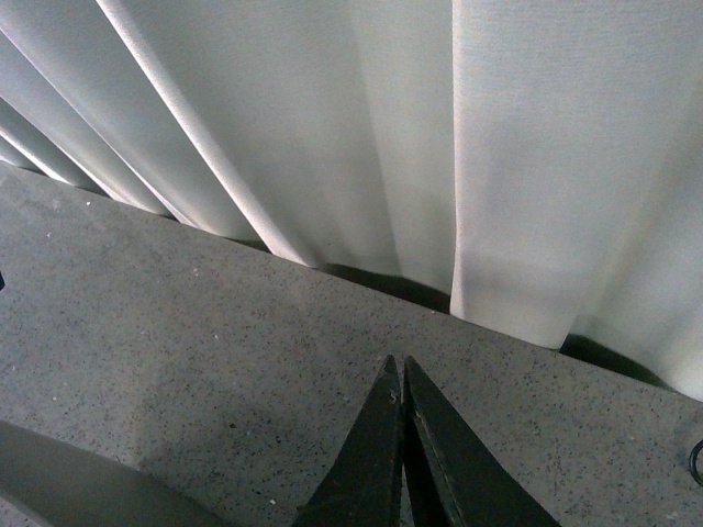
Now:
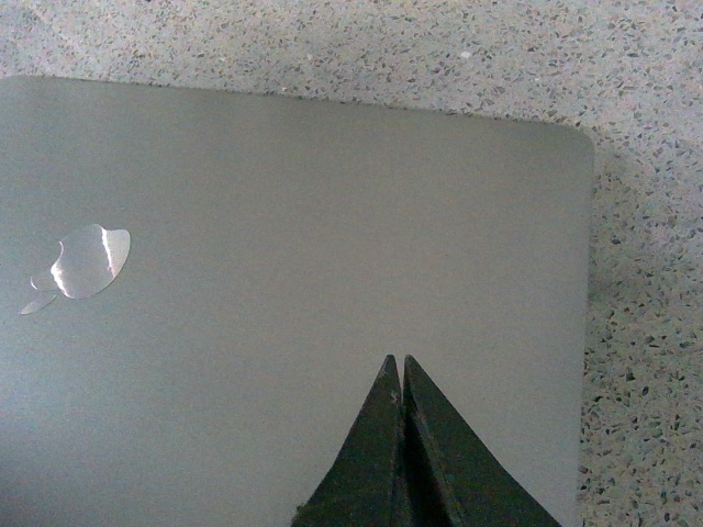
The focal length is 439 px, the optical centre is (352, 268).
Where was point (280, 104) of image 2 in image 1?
out of view
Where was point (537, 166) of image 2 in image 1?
out of view
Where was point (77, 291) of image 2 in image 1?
out of view
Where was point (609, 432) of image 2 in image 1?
out of view
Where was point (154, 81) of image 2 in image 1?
[221, 501]
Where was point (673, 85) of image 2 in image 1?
out of view
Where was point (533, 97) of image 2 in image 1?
out of view
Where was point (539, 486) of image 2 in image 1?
out of view
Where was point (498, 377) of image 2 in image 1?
out of view
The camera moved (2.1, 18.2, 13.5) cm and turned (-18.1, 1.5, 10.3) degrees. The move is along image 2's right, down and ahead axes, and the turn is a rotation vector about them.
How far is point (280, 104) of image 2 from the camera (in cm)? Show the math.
Match in image 1: out of view, so can't triangulate
Depth by eye ≈ 20.3 cm
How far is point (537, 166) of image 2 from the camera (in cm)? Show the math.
Match in image 1: out of view, so can't triangulate
Depth by eye ≈ 16.5 cm
